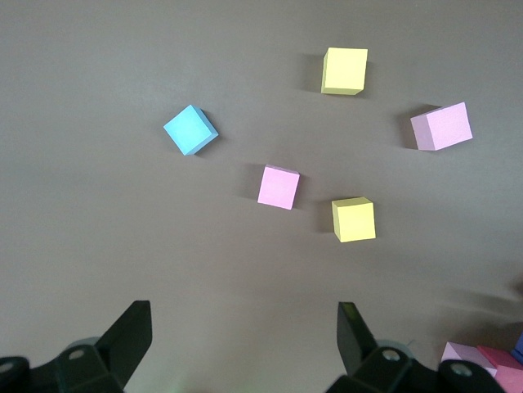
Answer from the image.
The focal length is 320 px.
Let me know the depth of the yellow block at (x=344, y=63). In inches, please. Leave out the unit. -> 19.4
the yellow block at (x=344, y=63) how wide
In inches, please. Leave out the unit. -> 2.5
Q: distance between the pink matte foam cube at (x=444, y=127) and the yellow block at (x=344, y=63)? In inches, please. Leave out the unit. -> 7.4
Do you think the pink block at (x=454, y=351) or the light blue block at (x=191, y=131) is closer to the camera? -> light blue block
